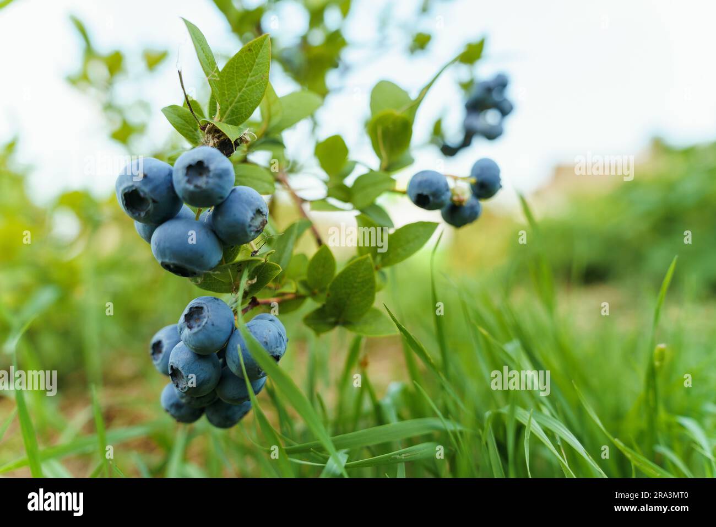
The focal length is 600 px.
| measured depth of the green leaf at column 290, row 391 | 0.14 meters. |
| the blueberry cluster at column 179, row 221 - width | 0.03 meters. |
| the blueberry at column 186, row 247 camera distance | 0.13 meters. |
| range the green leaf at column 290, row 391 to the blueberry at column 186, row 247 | 0.04 meters. |
